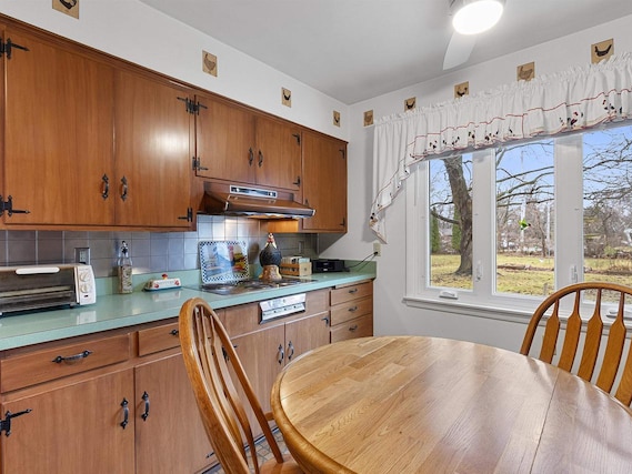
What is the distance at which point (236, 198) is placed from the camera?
2.17 m

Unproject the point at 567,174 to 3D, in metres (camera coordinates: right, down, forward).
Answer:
(1.65, -0.41, 2.18)

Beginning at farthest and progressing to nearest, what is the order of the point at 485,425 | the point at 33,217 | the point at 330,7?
the point at 330,7 → the point at 33,217 → the point at 485,425

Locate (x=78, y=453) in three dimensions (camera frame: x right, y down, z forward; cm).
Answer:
(-94, 86, 133)

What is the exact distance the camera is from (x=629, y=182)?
2015 millimetres

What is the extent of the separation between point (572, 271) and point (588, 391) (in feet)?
4.81

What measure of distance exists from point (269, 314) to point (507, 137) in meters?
1.98

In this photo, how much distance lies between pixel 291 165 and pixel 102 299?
1596 mm

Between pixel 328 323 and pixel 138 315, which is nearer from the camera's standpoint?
pixel 138 315

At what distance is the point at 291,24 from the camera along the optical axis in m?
2.02

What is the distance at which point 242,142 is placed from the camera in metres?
2.33

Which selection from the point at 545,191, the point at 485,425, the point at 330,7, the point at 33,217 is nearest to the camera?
the point at 485,425

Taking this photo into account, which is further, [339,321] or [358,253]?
[358,253]

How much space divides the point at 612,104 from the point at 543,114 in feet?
1.09

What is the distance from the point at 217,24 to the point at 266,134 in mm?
740

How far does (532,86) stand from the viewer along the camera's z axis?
2.19 metres

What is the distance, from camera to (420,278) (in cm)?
284

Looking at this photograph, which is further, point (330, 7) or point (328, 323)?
point (328, 323)

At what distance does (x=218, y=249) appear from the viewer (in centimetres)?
256

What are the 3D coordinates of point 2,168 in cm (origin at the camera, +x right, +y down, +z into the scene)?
(-131, -29, 141)

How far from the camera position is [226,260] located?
102 inches

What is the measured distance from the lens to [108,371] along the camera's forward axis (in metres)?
1.42

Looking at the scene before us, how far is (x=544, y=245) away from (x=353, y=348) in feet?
5.67
